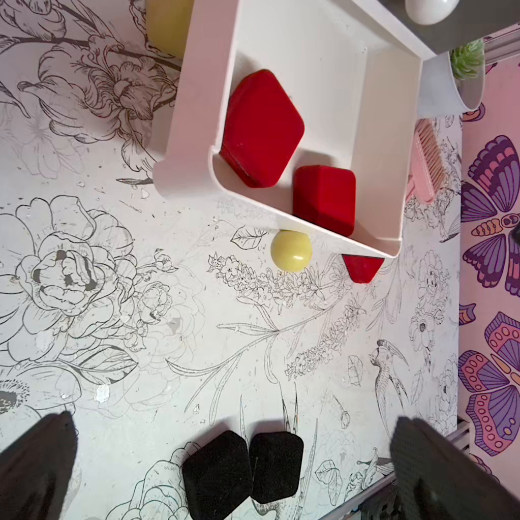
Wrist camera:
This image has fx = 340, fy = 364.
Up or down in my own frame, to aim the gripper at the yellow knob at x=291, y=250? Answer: down
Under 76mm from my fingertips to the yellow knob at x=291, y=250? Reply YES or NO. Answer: NO
